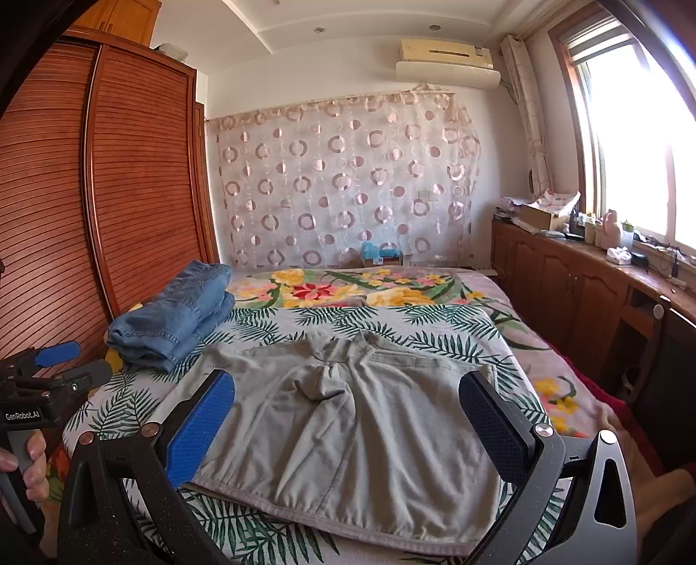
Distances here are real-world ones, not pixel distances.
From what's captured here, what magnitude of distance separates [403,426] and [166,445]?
0.184 meters

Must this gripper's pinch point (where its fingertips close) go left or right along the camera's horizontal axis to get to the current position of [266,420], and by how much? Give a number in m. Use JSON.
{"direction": "left", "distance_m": 0.069}

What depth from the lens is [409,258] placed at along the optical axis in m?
2.239

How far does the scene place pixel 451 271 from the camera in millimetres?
1456

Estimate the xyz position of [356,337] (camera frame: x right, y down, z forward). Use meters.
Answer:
(0.014, 0.042, 0.331)

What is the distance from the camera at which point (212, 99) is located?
6.067 feet

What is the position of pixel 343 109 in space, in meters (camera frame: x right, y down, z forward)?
(-0.012, -1.524, 1.832)

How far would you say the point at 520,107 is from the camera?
57.03 inches

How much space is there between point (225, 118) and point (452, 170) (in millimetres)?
1994

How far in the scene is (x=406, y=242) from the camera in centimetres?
220.2

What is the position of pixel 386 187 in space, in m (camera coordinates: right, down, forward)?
(0.324, -0.908, 2.061)

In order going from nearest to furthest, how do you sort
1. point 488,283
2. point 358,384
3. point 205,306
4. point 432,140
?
point 358,384, point 205,306, point 488,283, point 432,140

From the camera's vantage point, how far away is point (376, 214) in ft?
7.074

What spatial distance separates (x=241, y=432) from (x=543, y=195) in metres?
2.196

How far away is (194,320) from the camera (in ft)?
1.197

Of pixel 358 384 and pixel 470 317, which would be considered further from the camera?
pixel 470 317

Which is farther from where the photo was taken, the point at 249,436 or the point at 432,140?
the point at 432,140

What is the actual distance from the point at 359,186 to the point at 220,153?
128.7 cm

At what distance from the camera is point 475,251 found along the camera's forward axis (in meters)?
2.142

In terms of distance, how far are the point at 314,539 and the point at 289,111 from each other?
97.46 inches

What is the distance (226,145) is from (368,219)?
1429 mm

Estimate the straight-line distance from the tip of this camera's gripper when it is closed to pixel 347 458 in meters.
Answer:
0.091

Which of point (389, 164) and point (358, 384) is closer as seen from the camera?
point (358, 384)

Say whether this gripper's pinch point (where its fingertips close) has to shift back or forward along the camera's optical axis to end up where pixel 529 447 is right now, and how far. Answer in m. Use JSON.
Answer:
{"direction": "back", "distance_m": 0.070}

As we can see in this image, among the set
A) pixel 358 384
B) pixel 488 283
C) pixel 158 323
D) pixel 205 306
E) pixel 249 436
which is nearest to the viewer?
pixel 249 436

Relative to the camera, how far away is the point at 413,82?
1682 mm

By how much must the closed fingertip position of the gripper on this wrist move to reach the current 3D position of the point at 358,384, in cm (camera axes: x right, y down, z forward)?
(1.2, 4.1, 12.4)
